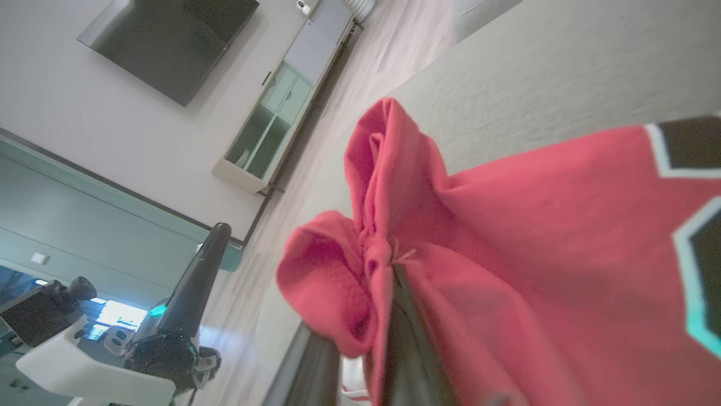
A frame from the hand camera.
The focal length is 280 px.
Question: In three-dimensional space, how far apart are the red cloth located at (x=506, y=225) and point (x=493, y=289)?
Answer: Point (x=493, y=289) lies at a distance from the red cloth located at (x=506, y=225) of about 3.0 centimeters.

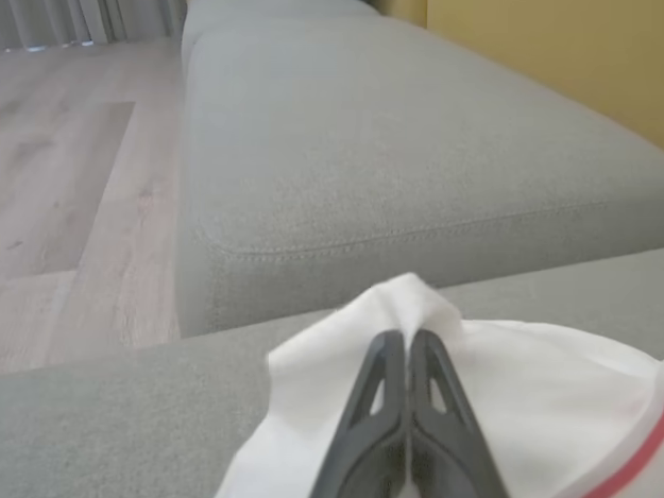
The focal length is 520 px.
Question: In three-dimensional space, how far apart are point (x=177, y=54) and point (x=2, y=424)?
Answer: Point (x=2, y=424) lies at a distance from point (x=177, y=54) of about 286.5 centimeters.

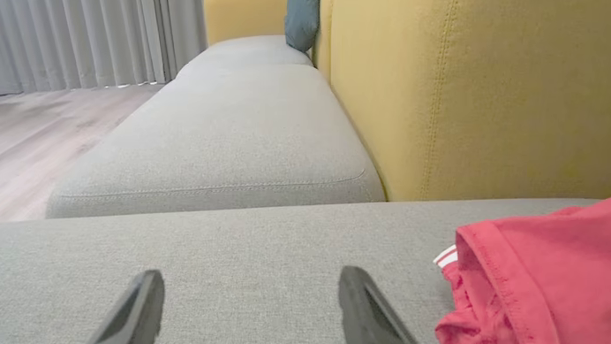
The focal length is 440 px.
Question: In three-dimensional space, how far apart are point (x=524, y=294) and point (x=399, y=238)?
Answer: Point (x=399, y=238) lies at a distance from point (x=524, y=294) of about 18.4 centimeters.

